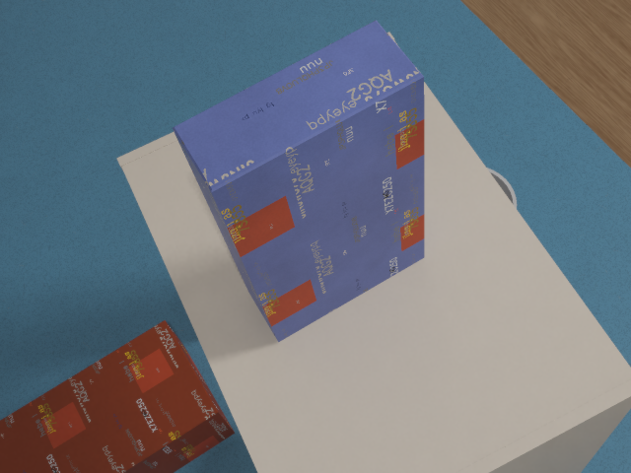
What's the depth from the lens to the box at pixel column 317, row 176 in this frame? Looks like 334 mm.
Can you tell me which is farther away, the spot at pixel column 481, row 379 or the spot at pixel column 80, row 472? It would be the spot at pixel column 80, row 472.
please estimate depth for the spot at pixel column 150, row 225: The depth is 487 mm.
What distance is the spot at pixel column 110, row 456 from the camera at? I'd estimate 656 mm.
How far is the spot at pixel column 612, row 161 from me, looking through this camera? It's roughly 803 mm from the lens.
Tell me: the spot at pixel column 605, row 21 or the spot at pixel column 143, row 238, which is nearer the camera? The spot at pixel column 143, row 238 sits closer.
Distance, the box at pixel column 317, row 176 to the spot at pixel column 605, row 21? ~1561 mm
